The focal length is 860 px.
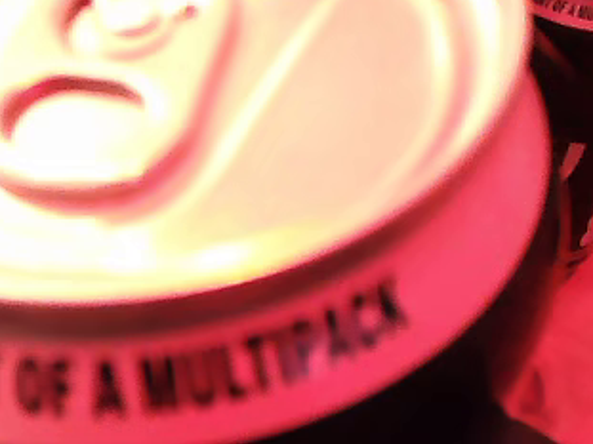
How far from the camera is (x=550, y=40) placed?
26.5 centimetres

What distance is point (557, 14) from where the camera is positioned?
0.262 meters

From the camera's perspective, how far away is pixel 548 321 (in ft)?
1.082

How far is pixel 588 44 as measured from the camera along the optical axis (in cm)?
26.3
